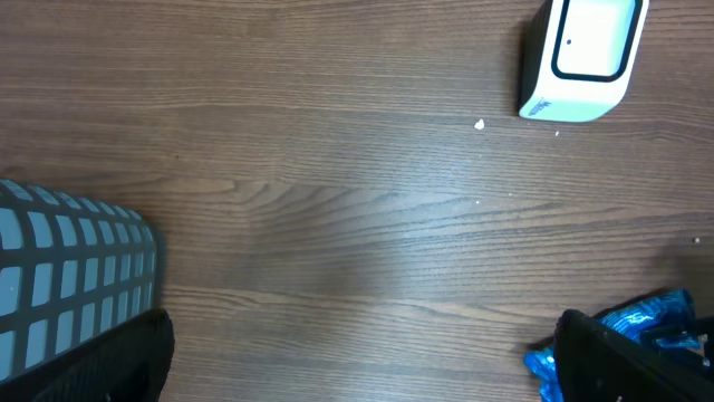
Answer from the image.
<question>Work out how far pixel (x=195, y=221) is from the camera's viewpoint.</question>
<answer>16.4 in</answer>
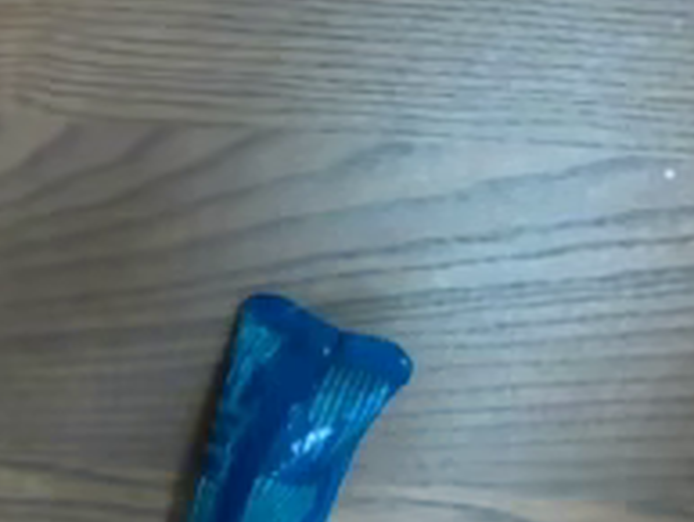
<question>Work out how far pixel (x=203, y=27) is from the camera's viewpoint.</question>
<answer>16.1 in</answer>
